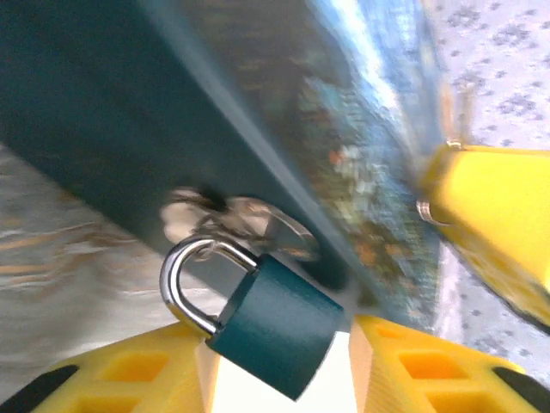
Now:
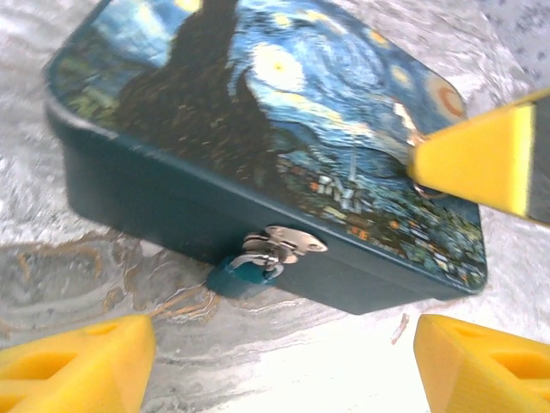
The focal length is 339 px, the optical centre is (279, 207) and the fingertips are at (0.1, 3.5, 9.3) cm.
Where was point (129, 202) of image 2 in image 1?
out of view
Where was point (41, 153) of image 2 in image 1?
out of view
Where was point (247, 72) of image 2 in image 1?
out of view
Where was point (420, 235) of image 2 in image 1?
[403, 270]
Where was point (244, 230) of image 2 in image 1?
[181, 180]
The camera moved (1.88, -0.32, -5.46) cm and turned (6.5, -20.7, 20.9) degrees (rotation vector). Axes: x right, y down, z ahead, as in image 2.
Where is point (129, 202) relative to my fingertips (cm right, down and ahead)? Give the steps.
Same point in image 1: out of view, so can't triangulate
Depth by eye ≈ 12.7 cm
Right of the camera = (x − centre x) × depth / focal length = (129 − 279) × 12.7 / 339 = -5.6 cm
Down from the camera = (y − centre y) × depth / focal length = (202 − 207) × 12.7 / 339 = -0.2 cm
Offset = (right, down, depth) − fingertips = (-5.6, -0.2, 12.7) − (0.1, 3.5, 9.3) = (-5.7, -3.7, 3.4) cm
Between the fingers? no
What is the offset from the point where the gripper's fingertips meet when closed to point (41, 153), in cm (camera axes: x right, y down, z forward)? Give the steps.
Same point in image 1: out of view, so can't triangulate
Depth by eye ≈ 15.1 cm
Right of the camera ≈ -10.8 cm
Down from the camera ≈ -2.4 cm
Offset = (right, down, depth) − fingertips = (-10.8, -2.4, 15.1) − (0.1, 3.5, 9.3) = (-10.9, -5.9, 5.8) cm
Between the fingers? no
